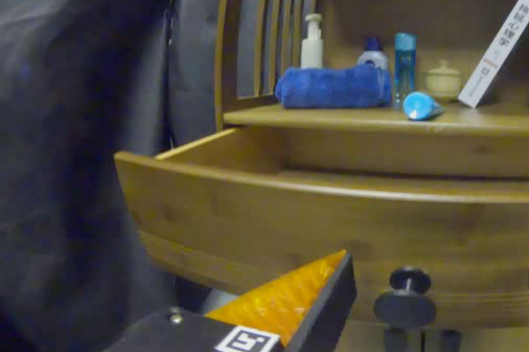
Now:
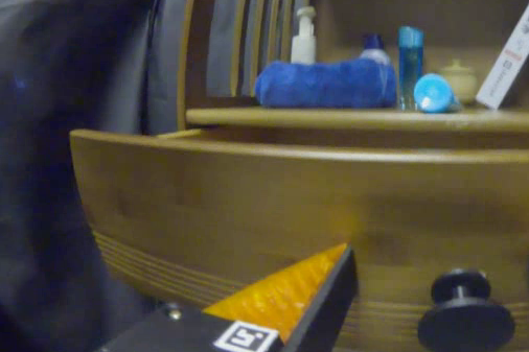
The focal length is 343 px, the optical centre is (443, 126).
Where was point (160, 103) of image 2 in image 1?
[181, 95]
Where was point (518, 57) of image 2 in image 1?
[494, 65]
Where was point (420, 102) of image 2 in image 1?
[409, 113]
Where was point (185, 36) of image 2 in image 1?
[218, 51]
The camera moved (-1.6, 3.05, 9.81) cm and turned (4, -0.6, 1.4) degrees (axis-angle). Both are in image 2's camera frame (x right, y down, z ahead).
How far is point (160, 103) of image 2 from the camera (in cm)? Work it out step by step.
Match in image 1: (181, 95)
Lens distortion: too large to triangulate
Depth by eye ≈ 53.1 cm
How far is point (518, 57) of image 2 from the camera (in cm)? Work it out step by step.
Match in image 1: (494, 65)
Lens distortion: too large to triangulate
Depth by eye ≈ 45.6 cm
